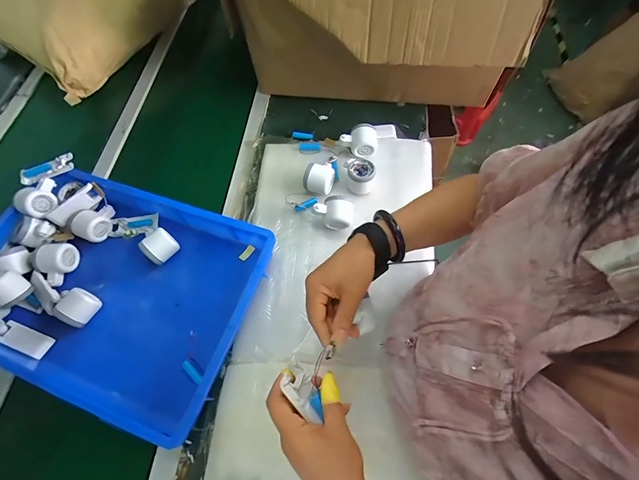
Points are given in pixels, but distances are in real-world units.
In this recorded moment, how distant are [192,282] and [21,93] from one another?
2.636 feet

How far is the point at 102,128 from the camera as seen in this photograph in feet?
2.853

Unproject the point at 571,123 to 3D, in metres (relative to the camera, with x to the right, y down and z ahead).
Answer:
(1.338, -0.617, 1.707)

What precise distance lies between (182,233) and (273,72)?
1.442 ft

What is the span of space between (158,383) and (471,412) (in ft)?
1.625

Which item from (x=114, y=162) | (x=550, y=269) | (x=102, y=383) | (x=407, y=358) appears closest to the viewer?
(x=550, y=269)

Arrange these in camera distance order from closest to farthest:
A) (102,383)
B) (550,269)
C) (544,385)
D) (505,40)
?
(544,385)
(550,269)
(102,383)
(505,40)

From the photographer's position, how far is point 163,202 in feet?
2.112

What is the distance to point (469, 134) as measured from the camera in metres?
1.767

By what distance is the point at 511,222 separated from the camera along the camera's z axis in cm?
28.7

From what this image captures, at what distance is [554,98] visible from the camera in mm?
1758

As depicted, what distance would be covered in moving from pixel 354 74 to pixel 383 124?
136mm

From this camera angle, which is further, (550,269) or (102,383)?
(102,383)

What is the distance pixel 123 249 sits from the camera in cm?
67.9

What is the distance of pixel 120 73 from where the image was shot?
90.6cm

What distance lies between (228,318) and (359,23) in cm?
59.0

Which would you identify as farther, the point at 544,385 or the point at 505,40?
the point at 505,40

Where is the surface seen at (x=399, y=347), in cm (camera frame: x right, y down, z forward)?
(11.6, 15.5, 46.4)

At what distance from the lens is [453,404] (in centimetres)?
29.0

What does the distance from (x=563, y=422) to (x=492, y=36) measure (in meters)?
0.750

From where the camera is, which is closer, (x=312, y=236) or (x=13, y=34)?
(x=312, y=236)

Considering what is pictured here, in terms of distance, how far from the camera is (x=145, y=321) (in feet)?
2.012

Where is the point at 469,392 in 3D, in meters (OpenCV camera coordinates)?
(0.129, 0.131, 0.277)
